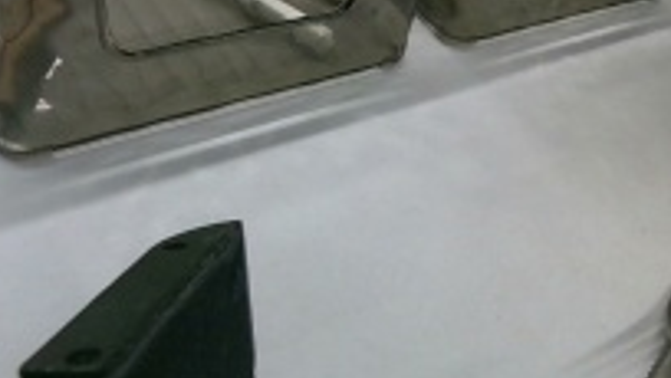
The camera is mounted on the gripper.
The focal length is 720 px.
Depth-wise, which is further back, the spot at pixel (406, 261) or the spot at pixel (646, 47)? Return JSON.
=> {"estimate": "spot at pixel (646, 47)"}
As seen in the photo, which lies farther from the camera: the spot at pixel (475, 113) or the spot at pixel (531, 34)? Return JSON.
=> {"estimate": "spot at pixel (531, 34)"}
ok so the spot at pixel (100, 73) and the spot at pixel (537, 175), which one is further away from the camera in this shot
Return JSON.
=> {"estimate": "spot at pixel (537, 175)"}
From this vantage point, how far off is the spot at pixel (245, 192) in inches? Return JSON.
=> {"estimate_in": 9.3}
